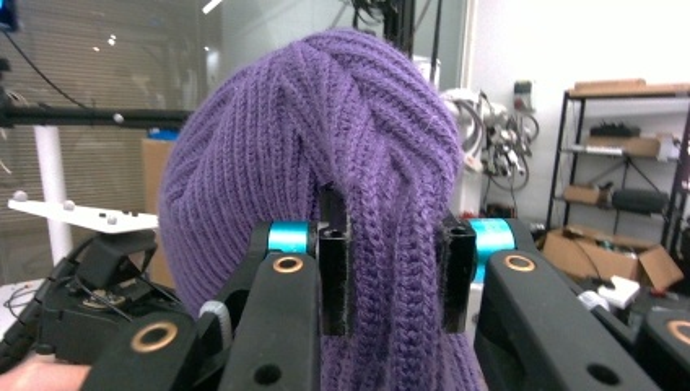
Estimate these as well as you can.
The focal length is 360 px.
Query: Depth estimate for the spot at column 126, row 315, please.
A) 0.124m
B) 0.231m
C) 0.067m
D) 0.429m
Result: B
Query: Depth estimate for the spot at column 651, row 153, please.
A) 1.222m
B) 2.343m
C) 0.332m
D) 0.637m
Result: B
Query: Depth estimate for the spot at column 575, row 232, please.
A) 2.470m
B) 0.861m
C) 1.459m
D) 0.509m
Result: A
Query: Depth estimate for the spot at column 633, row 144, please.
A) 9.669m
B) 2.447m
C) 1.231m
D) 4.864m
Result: B
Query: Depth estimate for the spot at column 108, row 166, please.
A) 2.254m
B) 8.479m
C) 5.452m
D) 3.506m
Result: A
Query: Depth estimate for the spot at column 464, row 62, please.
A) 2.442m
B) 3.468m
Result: B
